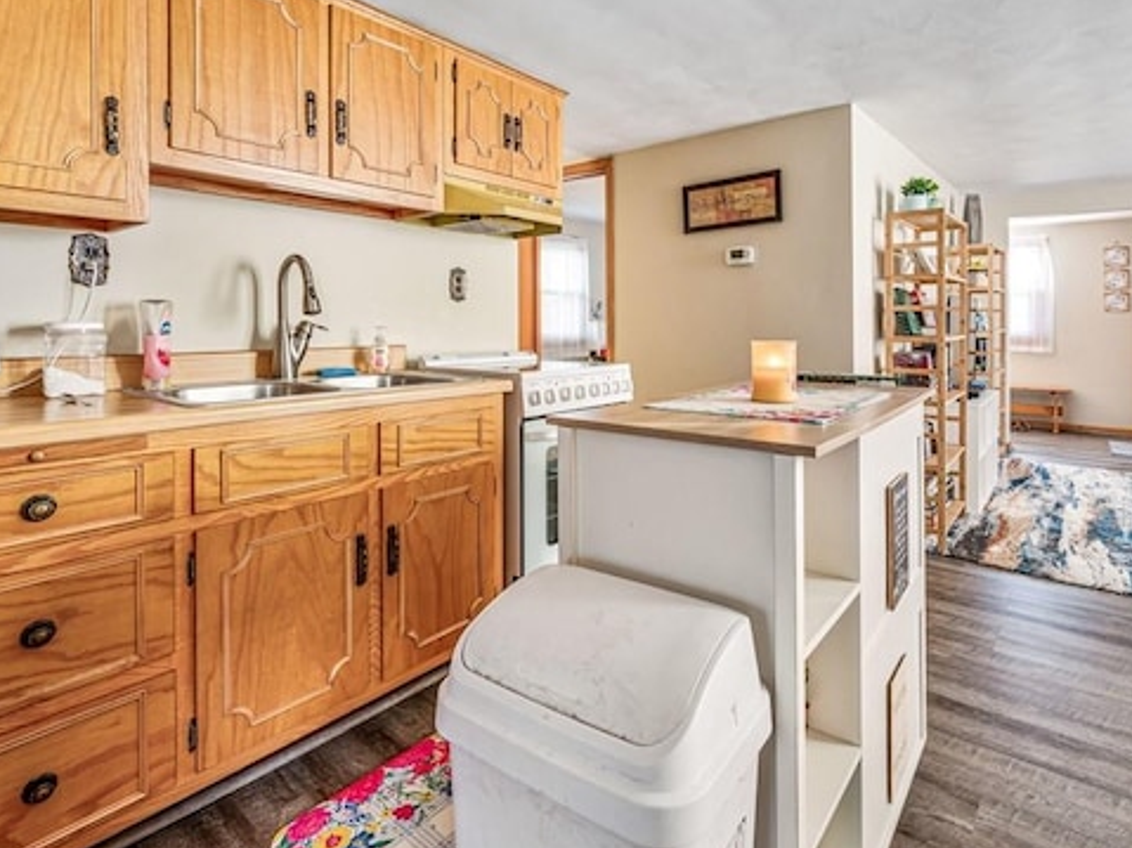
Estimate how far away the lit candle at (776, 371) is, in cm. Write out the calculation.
Edge pixels: (773, 339), (773, 403)
Real span ~ 14.7 cm
Apparent span = 403 - 339 = 64 px
Focal length ~ 640 px
Depth = focal length * real span / apparent span = 640 * 14.7 / 64 = 147.0 cm
